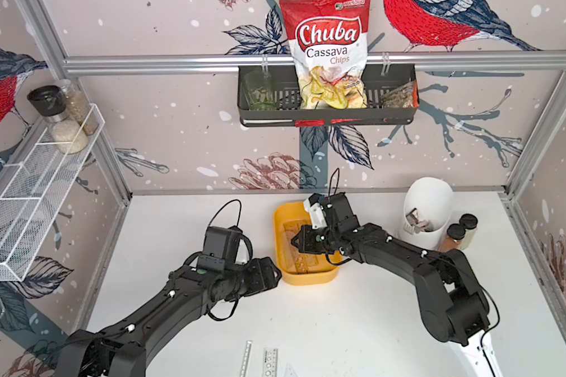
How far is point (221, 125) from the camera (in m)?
1.113
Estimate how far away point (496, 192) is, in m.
1.237
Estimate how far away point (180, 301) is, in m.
0.588
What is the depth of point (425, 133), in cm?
115.5
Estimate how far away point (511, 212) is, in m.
1.208
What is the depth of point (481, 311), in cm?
64.9
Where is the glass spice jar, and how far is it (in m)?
(77, 101), 0.861 m
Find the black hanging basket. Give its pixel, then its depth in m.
(268, 93), 0.917 m
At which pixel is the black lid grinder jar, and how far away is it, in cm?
(50, 101), 78.4 cm
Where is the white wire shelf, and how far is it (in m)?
(33, 197), 0.790 m
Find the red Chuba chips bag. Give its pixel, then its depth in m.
(327, 34), 0.817 m
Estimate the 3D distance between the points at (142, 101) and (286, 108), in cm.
39.2
